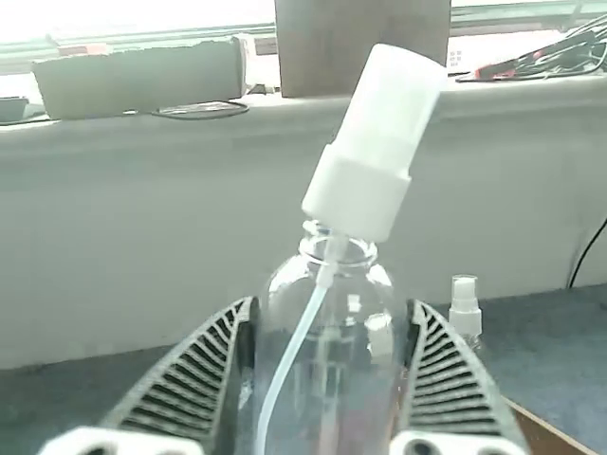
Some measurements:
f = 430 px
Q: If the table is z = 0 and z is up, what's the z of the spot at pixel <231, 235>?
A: 0.129 meters
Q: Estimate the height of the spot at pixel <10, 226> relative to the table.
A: 0.170 meters
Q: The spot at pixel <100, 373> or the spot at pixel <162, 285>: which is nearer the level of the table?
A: The spot at pixel <100, 373>
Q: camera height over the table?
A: 0.302 meters
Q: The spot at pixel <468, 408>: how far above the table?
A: 0.237 meters
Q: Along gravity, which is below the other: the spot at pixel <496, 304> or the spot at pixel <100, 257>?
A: The spot at pixel <496, 304>
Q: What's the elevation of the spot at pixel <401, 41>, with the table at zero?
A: 0.308 meters
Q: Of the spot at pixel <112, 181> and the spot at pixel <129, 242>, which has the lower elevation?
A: The spot at pixel <129, 242>
